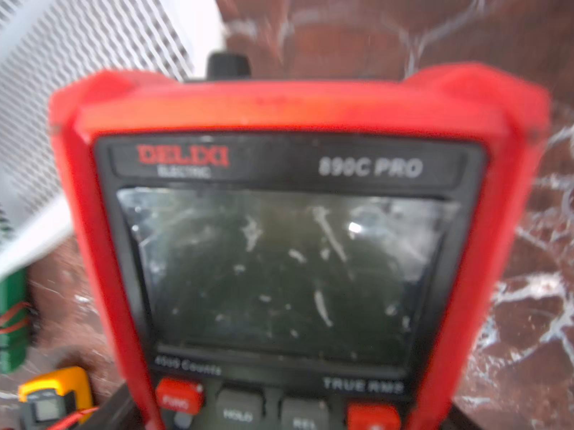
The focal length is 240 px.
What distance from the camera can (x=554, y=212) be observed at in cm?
18.8

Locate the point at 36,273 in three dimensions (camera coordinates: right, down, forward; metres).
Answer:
(-0.309, 0.068, 0.281)

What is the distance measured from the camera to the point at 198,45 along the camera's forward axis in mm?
209

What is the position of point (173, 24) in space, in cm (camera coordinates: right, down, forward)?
(-10.0, -15.7, 20.9)

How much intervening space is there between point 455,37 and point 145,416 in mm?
266

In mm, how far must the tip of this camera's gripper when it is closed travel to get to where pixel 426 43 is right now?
224

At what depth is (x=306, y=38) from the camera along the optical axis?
0.662 ft

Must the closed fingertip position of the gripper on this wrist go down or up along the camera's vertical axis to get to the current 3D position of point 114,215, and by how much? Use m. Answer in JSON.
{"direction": "up", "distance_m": 0.051}

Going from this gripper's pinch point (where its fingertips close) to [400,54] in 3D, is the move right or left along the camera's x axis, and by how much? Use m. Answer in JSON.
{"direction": "right", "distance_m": 0.092}

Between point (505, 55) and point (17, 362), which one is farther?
point (17, 362)

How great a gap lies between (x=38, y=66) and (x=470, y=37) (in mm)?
397

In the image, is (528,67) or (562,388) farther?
(562,388)

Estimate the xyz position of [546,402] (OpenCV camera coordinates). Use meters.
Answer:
(0.207, 0.140, 0.203)

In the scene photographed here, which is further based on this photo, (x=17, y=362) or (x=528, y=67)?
(x=17, y=362)

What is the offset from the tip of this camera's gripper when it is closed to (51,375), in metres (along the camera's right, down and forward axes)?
(-0.269, 0.122, 0.170)

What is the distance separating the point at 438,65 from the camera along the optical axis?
18.8cm

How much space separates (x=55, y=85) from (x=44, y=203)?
12.0 cm

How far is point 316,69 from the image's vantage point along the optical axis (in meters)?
0.203

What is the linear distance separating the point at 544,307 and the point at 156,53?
0.377m

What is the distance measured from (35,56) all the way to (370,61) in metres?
0.332

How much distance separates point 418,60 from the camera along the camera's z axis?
190 mm

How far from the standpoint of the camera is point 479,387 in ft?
0.690

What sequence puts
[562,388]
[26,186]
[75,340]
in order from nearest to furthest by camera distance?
1. [562,388]
2. [26,186]
3. [75,340]

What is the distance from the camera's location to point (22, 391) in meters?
0.264

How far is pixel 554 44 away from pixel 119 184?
0.273m

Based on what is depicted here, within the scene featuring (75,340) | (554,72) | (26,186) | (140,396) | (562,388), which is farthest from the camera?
(75,340)

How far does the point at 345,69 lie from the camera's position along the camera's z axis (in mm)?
200
